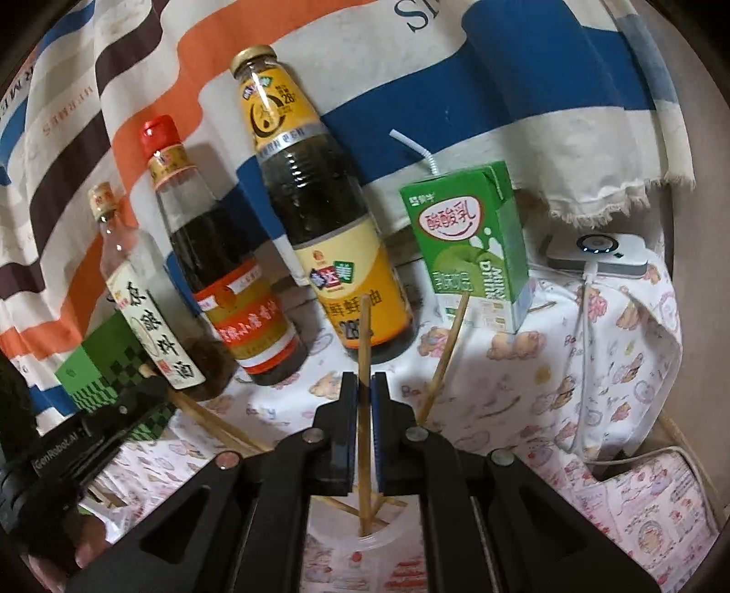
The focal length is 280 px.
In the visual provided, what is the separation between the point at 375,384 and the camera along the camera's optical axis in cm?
11.0

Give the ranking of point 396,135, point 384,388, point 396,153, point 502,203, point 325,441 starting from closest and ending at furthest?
1. point 325,441
2. point 384,388
3. point 502,203
4. point 396,135
5. point 396,153

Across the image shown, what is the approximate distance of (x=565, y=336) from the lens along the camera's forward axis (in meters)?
0.168

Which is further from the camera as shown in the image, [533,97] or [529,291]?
[529,291]

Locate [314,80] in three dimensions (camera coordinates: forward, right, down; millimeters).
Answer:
(147, -34, -160)

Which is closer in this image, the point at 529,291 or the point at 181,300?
the point at 529,291

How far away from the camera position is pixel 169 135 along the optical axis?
0.152 meters

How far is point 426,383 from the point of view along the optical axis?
0.183m

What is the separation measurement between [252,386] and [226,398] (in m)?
0.031

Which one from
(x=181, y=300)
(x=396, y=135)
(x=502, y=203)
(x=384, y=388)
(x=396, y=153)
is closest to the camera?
(x=384, y=388)

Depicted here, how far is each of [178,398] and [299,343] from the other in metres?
0.118

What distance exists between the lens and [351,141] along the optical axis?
176 millimetres

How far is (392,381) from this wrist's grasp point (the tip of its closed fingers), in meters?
0.064

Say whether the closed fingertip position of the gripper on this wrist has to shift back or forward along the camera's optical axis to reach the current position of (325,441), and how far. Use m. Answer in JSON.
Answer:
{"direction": "back", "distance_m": 0.052}

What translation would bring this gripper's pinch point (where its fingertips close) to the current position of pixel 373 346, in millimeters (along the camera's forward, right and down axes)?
(64, 6, -9)

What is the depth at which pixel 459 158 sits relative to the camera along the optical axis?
0.177 m

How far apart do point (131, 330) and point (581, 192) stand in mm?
389

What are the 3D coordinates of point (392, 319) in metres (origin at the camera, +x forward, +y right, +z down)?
(0.188, 0.019, 0.008)

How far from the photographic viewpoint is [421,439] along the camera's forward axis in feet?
0.245

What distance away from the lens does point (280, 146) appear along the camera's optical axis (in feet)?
0.450

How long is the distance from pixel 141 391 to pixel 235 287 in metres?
0.104

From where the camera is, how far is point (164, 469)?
286mm

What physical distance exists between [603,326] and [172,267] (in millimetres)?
369

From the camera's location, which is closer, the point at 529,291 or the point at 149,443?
the point at 529,291

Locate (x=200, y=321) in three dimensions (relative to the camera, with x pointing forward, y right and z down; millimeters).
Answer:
(253, -168, 14)

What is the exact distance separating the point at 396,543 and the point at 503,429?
0.134 metres

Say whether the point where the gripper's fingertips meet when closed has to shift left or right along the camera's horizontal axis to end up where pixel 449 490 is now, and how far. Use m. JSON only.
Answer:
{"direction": "right", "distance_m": 0.020}
